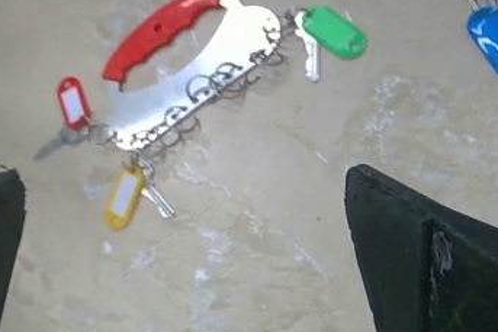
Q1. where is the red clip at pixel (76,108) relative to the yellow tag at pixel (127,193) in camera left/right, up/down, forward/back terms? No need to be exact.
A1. 5 centimeters left; 6 centimeters up; 4 centimeters forward

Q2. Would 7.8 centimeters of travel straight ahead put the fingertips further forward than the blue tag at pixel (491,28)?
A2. No

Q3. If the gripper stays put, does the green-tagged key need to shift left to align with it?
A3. Yes

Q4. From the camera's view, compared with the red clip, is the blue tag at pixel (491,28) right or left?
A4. Right

